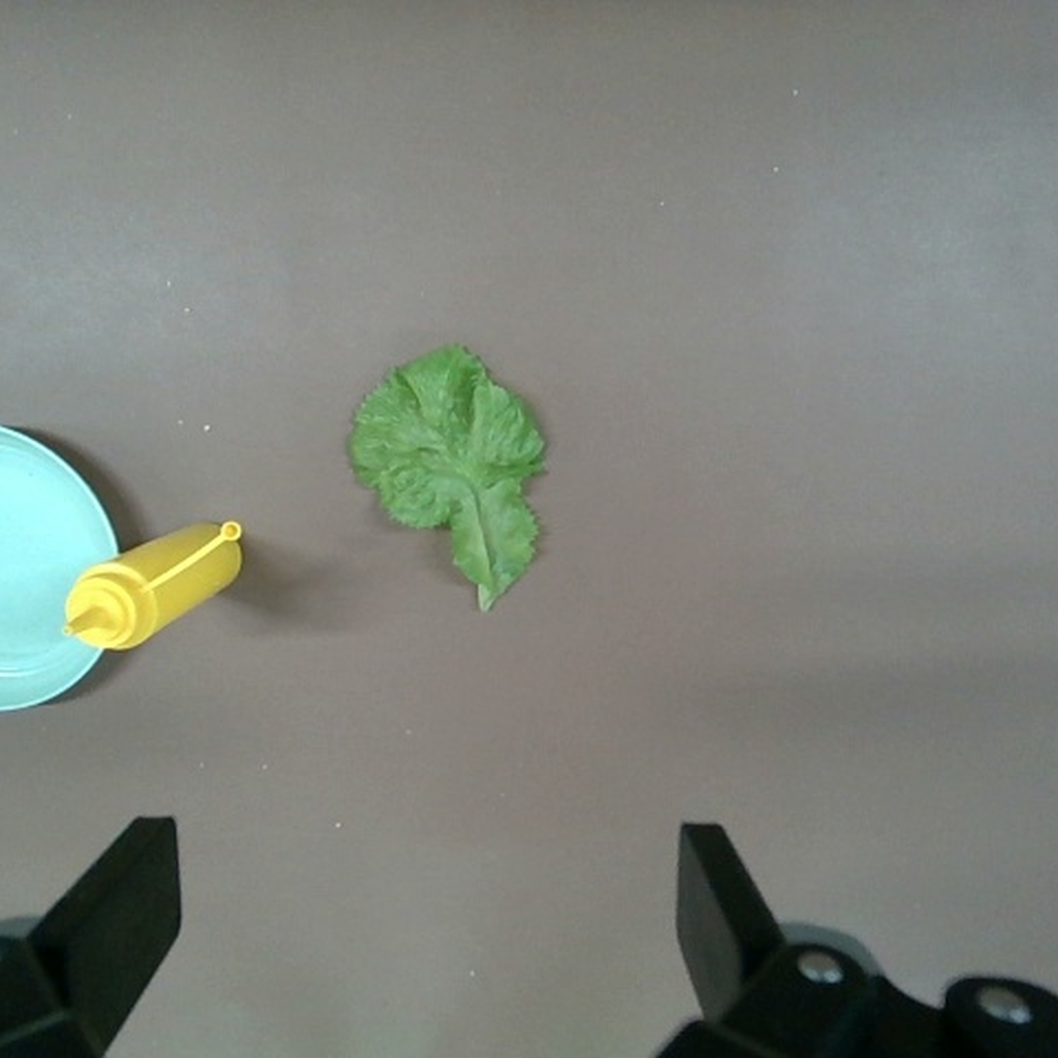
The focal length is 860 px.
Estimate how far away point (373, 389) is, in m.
0.559
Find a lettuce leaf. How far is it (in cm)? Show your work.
Location: (446, 441)
Opposite edges: (383, 384), (535, 540)
Span in the image = √((535 - 383)² + (540 - 384)²) = 218 px
True span ≈ 14.2 cm
Distance from the camera = focal length · true span / span in the image = 860 · 14.2 / 218 = 56.0 cm
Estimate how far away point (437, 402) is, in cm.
54.5
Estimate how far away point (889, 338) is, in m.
0.540
